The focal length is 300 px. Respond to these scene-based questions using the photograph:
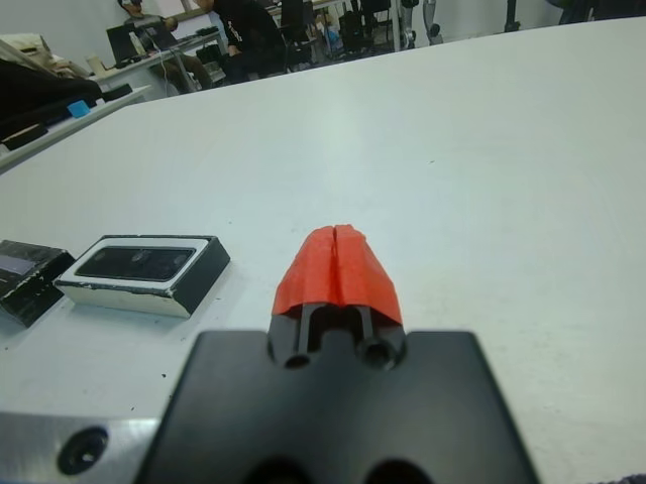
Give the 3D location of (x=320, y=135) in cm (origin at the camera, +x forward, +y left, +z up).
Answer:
(33.8, 1.4, 14.1)

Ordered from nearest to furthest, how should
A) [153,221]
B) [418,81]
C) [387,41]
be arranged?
[153,221] → [418,81] → [387,41]

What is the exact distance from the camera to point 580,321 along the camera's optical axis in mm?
118

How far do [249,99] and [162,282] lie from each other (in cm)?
50.4

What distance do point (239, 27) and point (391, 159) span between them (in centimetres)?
232.2

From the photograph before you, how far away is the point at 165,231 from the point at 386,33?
336.8 cm

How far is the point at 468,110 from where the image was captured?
0.973 ft

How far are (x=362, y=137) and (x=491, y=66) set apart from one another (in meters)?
0.230

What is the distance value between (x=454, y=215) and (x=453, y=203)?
0.52 inches

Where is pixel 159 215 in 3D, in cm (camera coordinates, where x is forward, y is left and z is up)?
(28.0, 16.1, 4.3)

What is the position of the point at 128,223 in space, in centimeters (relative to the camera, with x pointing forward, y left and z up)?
(28.2, 19.2, 3.5)

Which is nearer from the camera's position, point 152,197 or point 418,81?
point 152,197

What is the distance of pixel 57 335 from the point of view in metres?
0.186

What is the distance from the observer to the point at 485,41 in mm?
486

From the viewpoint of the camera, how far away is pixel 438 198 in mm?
200

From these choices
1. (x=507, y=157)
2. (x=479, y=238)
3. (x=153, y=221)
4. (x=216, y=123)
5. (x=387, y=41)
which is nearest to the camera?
(x=479, y=238)

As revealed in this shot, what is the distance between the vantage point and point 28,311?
198 mm

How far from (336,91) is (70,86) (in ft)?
3.460

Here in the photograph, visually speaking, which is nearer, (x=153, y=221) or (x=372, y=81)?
(x=153, y=221)

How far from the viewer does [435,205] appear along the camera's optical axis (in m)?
0.195

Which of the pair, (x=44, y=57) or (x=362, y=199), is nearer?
(x=362, y=199)

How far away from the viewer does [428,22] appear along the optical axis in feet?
6.997

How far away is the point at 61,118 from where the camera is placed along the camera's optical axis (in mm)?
911
